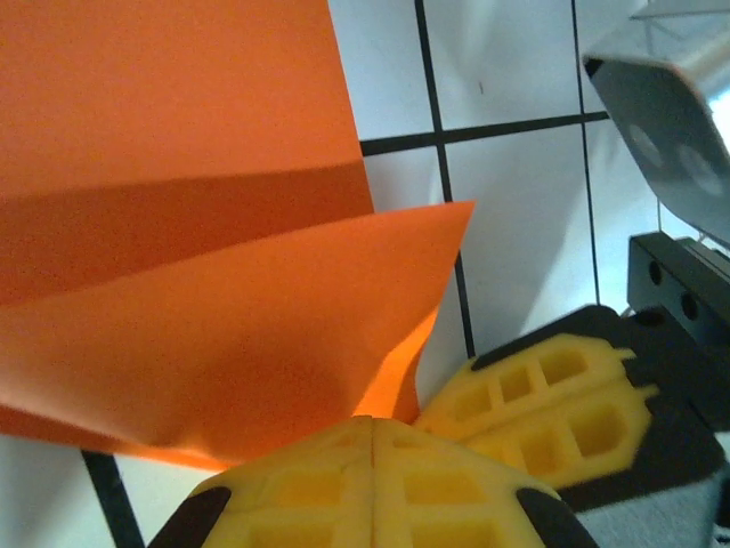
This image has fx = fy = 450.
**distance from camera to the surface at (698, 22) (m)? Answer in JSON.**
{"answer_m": 0.066}

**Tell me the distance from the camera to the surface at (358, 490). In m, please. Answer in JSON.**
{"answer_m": 0.064}

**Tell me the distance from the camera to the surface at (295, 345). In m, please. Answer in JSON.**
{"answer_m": 0.086}

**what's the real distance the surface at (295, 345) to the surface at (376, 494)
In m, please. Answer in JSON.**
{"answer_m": 0.032}

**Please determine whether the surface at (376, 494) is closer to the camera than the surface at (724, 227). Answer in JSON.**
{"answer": true}

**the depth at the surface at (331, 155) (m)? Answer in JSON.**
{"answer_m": 0.101}

